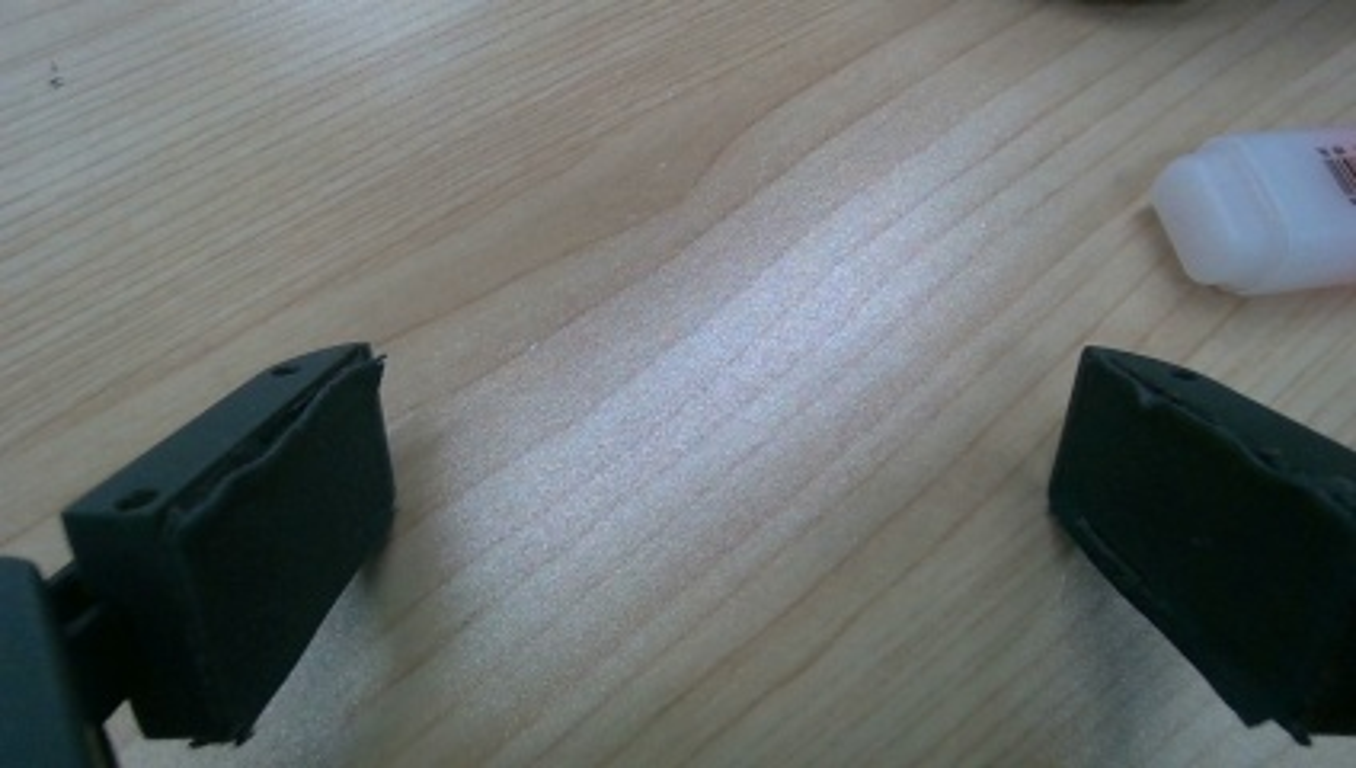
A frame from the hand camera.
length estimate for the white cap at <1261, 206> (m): 0.02
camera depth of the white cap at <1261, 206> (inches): 4
